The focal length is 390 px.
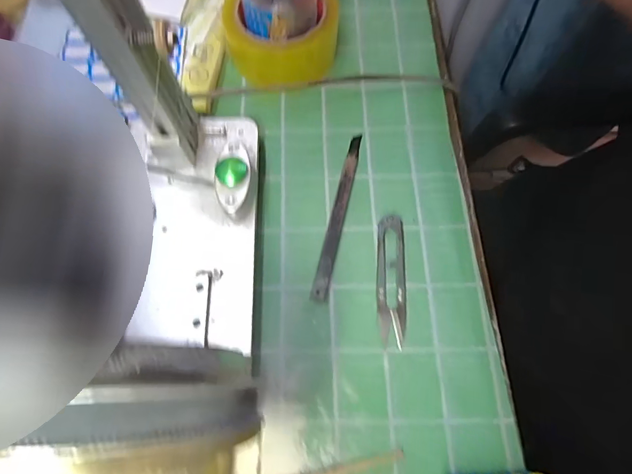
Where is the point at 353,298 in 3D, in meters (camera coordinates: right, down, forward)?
(0.029, 0.047, 0.311)

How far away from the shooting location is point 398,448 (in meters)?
0.278

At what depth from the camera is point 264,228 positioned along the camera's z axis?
0.327m

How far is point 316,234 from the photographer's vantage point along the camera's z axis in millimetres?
327

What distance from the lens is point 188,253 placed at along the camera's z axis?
11.76 inches

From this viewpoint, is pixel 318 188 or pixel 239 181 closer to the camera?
pixel 239 181

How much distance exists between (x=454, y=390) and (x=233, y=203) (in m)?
0.210

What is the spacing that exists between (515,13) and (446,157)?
1.069 ft

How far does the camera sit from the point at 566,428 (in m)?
0.361

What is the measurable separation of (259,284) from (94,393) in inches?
8.37

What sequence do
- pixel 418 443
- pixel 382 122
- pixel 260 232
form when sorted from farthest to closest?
1. pixel 382 122
2. pixel 260 232
3. pixel 418 443

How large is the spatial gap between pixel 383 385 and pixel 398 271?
8.5 centimetres

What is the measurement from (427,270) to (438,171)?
0.293ft

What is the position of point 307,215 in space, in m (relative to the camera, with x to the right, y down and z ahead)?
(-0.007, -0.018, 0.332)

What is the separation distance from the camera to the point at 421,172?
34.6 cm

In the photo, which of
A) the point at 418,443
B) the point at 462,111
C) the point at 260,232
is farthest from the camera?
the point at 462,111

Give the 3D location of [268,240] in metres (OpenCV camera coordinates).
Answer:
(-0.039, 0.003, 0.324)

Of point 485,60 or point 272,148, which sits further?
point 485,60

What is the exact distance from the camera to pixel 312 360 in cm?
29.6

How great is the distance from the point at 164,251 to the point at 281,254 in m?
0.091

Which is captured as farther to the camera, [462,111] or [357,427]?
[462,111]

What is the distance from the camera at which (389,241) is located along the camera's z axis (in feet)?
1.057

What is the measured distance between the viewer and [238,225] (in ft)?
1.024
